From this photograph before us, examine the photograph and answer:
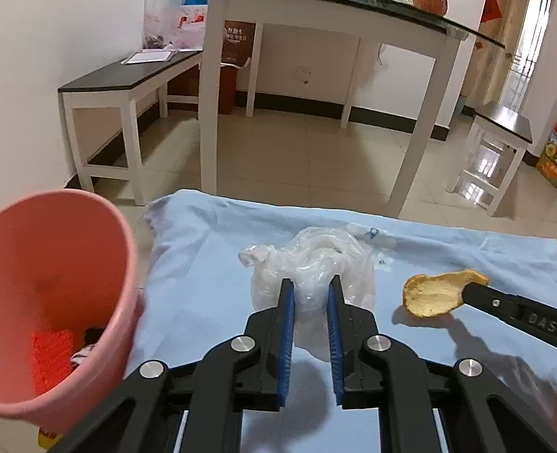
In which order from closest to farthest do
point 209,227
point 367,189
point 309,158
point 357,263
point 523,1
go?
point 357,263
point 209,227
point 367,189
point 309,158
point 523,1

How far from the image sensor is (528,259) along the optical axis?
0.275 metres

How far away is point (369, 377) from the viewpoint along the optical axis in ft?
0.221

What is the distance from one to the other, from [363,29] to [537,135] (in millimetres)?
2465

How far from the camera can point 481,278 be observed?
20.1cm

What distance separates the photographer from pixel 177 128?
61.20 inches

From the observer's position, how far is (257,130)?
5.331ft

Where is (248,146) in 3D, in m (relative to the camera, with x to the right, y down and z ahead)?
(-0.156, -0.399, 1.468)

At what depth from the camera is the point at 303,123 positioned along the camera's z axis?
5.751ft

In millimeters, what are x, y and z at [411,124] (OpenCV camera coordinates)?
(935, -718, 1880)

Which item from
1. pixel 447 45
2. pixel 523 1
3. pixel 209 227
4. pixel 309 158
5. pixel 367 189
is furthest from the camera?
pixel 523 1

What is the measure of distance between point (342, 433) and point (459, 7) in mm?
2222

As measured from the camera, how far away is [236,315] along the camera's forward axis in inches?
8.58

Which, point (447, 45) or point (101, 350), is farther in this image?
point (447, 45)

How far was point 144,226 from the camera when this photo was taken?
0.953m

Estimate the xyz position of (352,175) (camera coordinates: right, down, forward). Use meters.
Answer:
(0.351, -0.239, 1.373)

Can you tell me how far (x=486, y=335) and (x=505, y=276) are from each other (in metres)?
0.086

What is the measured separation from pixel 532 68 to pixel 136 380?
3399 mm

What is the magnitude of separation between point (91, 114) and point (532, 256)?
1.360 metres

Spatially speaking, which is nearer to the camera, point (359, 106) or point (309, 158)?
point (309, 158)

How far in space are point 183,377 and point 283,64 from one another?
1.918 metres

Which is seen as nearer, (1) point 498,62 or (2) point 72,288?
(2) point 72,288

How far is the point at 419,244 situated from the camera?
275 millimetres
